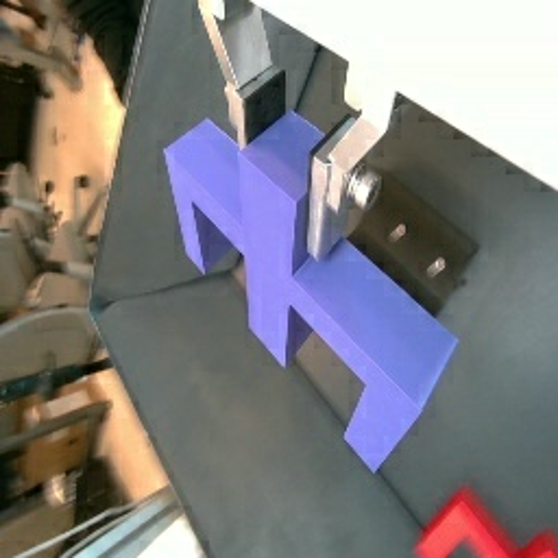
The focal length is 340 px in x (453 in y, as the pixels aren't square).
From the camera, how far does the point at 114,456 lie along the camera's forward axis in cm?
247.2

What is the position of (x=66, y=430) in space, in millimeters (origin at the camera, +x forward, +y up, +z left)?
(2260, -765, 1385)

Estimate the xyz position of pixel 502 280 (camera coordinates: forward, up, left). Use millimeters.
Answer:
(339, -1, -230)

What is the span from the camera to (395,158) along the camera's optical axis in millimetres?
395

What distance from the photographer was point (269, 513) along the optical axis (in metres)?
0.419

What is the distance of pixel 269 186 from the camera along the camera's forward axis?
128mm

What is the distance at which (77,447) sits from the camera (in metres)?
2.394

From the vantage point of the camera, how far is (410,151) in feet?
1.262

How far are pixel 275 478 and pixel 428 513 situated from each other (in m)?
0.183

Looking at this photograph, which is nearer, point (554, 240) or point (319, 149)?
point (319, 149)

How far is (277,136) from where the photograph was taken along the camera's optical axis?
137mm

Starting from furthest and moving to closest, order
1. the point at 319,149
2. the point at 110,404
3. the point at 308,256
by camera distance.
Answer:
the point at 110,404 → the point at 308,256 → the point at 319,149

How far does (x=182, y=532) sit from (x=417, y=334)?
42.1cm

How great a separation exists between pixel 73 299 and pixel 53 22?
169.3 centimetres

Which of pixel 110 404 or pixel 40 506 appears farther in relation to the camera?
pixel 40 506

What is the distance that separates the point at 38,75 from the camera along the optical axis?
8.886 feet

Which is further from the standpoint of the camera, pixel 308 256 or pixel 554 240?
pixel 554 240

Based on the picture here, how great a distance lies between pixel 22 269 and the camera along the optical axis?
1403 mm

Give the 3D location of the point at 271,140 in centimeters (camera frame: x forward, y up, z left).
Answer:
(13.6, 4.2, 0.1)

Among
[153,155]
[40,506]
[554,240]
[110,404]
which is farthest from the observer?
[40,506]

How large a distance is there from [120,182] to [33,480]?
2.424m

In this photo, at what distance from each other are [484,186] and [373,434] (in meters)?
0.283

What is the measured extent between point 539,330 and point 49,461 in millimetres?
2739
